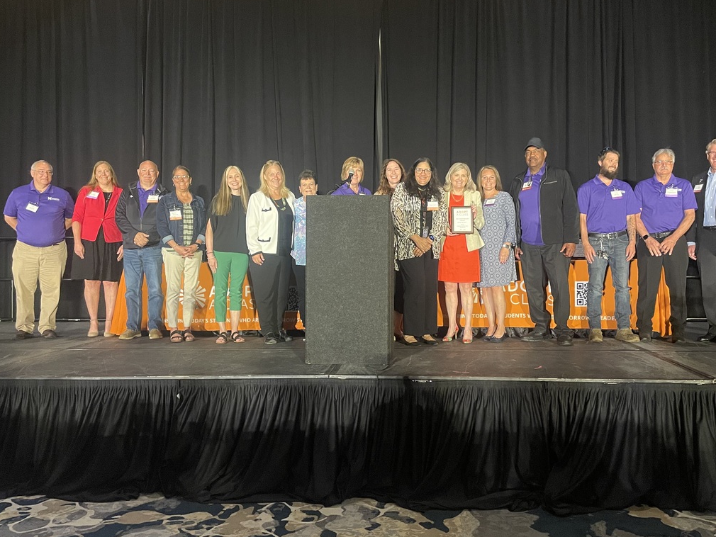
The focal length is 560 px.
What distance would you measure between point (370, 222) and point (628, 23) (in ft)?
13.1

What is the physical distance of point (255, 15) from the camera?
219 inches

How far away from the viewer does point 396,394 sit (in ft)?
8.79

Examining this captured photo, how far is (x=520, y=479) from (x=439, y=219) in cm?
193

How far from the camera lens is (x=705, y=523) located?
2.33 meters

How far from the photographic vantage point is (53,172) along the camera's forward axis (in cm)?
587

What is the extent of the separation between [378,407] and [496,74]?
12.9 ft

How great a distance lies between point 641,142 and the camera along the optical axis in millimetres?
5228

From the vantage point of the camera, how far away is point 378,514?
2451 mm

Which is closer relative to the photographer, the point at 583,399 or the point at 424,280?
the point at 583,399

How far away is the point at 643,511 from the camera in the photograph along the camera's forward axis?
246cm

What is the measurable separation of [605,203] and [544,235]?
49 cm

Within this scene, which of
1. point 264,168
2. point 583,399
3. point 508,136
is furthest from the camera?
point 508,136

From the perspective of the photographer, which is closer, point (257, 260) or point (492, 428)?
point (492, 428)

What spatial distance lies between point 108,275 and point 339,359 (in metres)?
2.61

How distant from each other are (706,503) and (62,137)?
20.2 feet

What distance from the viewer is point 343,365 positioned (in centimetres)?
287

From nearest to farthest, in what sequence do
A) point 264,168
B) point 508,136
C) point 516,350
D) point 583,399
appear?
point 583,399
point 516,350
point 264,168
point 508,136

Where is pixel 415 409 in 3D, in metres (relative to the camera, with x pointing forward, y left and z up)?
(2.68, -0.27, -0.67)

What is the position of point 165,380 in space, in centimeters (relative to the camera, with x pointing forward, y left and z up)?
(280, 94, -55)

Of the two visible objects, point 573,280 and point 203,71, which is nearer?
point 573,280

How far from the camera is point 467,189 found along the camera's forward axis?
4084 mm

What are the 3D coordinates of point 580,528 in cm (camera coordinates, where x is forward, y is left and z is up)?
(230, -92, -107)
